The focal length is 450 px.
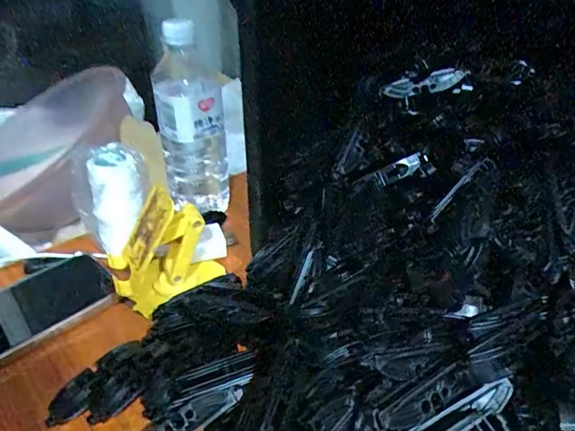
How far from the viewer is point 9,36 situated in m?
0.751

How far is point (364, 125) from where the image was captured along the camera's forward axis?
0.438 meters

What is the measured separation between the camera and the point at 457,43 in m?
0.414

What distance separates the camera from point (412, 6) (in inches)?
14.08

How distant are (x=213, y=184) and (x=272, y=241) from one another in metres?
0.146

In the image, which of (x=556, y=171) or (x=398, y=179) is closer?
(x=556, y=171)

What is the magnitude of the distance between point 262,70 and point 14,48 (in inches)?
26.10

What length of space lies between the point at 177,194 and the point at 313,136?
0.192 m

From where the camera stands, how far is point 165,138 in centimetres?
49.6

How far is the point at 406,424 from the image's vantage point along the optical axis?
0.834 ft

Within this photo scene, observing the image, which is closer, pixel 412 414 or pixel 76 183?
pixel 412 414

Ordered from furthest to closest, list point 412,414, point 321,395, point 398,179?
point 398,179, point 321,395, point 412,414

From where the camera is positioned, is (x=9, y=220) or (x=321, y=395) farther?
(x=9, y=220)

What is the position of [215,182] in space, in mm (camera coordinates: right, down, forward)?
(-83, -38, 523)

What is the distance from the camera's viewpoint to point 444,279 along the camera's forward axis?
0.329m

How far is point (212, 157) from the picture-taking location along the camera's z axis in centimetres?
51.1

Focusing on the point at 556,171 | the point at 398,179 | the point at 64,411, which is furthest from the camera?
the point at 398,179

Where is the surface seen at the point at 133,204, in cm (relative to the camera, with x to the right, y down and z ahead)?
(-15.8, -1.1, 46.6)

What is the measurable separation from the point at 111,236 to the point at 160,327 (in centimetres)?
17.1

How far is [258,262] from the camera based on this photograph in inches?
15.73

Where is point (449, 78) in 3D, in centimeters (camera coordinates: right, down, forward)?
(15.3, -13.0, 42.9)

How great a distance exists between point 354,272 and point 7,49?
2.577ft

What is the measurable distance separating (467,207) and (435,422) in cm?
16.8
